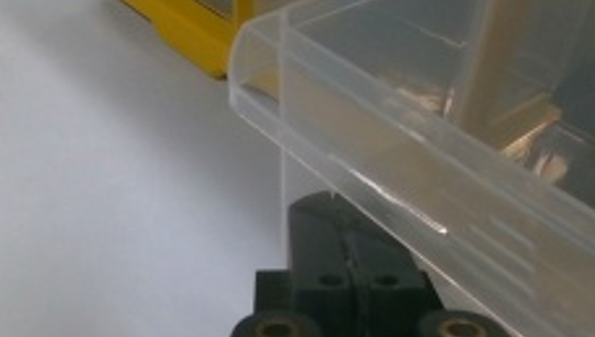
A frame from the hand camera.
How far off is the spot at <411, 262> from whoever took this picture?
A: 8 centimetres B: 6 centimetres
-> A: 8 centimetres
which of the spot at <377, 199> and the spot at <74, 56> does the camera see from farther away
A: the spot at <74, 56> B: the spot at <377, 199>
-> A: the spot at <74, 56>
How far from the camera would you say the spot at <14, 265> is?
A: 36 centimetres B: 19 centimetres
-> B: 19 centimetres
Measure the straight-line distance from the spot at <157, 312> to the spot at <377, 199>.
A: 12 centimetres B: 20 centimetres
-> A: 12 centimetres
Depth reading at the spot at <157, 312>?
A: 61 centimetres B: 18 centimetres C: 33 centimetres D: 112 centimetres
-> B: 18 centimetres
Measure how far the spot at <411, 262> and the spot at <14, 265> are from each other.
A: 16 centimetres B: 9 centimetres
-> A: 16 centimetres
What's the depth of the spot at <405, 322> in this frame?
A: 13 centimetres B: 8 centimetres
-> B: 8 centimetres
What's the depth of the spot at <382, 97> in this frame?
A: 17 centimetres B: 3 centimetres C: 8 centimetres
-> C: 8 centimetres
